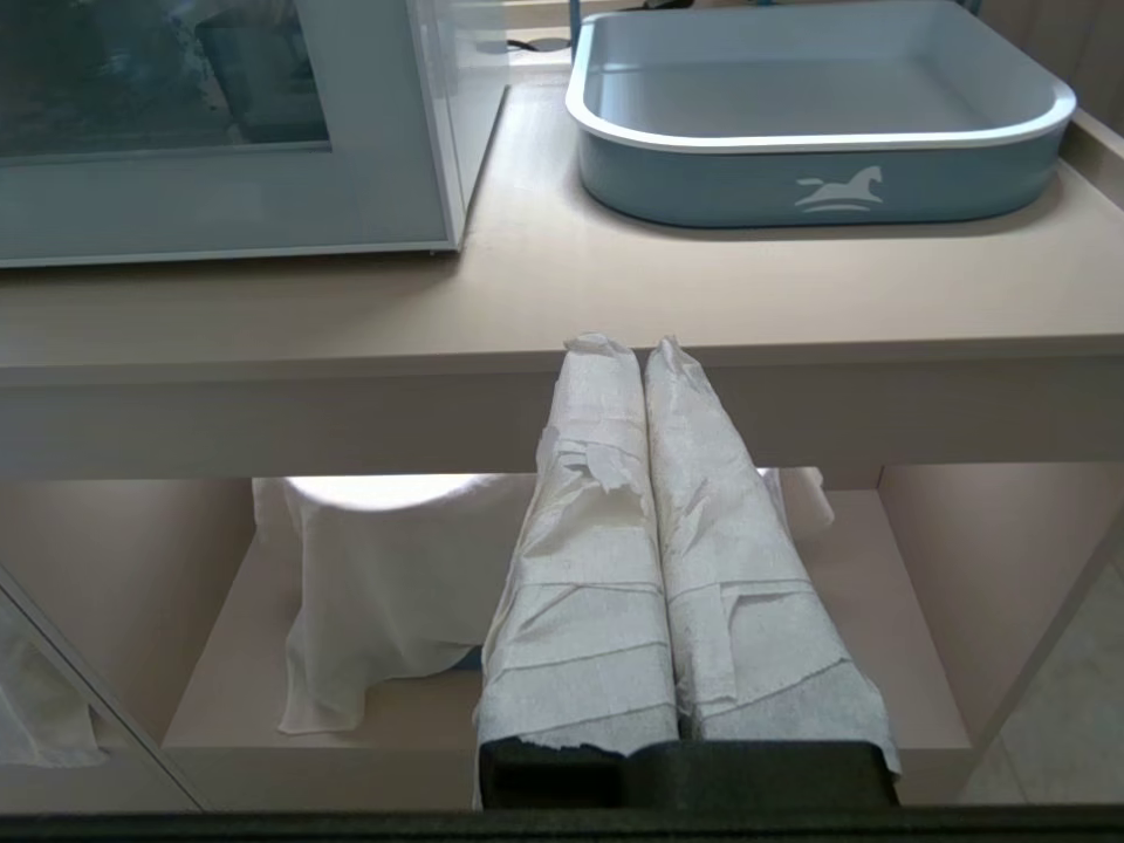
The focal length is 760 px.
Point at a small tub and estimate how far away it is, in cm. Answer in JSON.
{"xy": [843, 112], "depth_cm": 65.3}
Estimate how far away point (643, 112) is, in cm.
66.8
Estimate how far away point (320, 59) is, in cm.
40.9
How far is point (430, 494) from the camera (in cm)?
68.3
